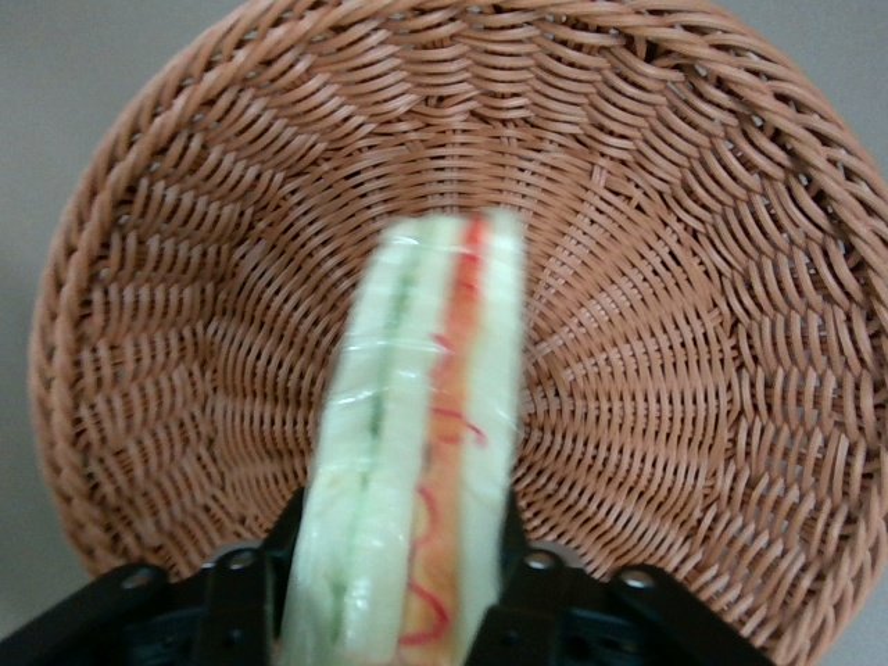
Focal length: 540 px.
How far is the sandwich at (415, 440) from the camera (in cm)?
14.1
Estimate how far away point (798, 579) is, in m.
0.194
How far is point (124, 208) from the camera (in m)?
0.175
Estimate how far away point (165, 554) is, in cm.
20.9
